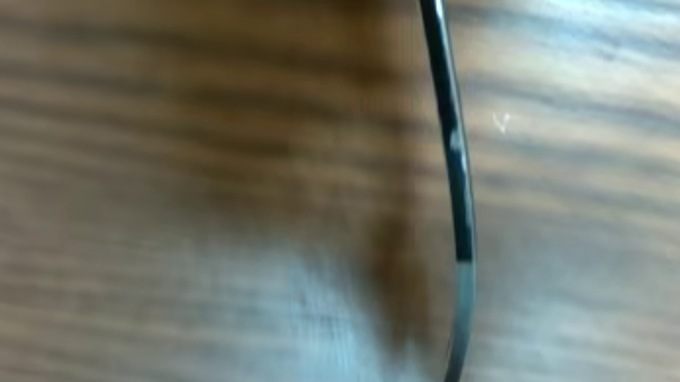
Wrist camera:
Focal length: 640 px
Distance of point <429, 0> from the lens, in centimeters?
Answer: Approximately 8.1 centimeters.
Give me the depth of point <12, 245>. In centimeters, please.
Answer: Approximately 10.2 centimeters.
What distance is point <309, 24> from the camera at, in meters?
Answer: That's 0.084 meters.
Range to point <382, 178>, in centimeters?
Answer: Roughly 9.2 centimeters.
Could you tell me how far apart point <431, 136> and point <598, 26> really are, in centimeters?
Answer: roughly 2.6 centimeters
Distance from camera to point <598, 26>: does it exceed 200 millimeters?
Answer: nope
